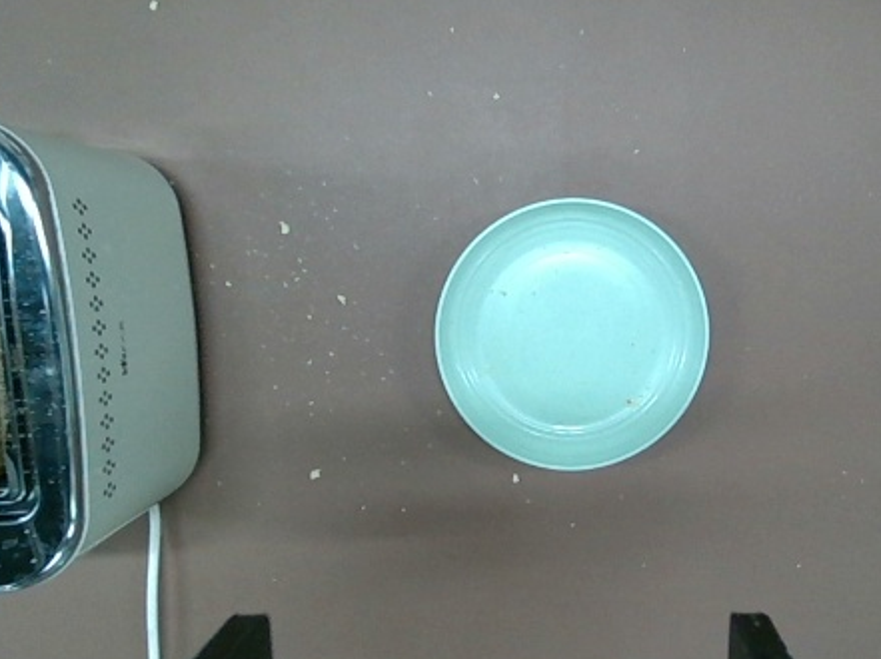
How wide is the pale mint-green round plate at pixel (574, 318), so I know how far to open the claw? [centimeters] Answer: 19.9
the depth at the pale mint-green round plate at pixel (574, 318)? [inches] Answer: 22.8
